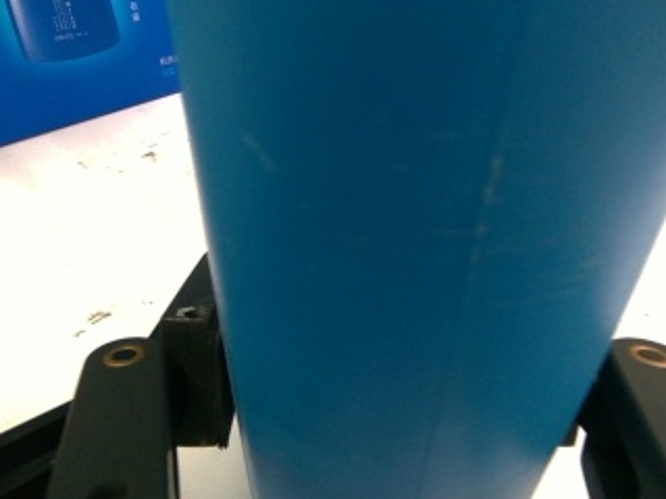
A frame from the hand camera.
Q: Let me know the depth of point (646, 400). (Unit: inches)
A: 2.5 inches
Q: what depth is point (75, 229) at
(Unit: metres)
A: 0.227 metres
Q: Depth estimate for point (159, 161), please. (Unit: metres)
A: 0.286 metres
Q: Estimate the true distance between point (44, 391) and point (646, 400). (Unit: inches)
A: 6.8 inches
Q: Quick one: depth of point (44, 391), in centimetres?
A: 15.4 centimetres
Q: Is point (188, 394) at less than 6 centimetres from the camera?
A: no
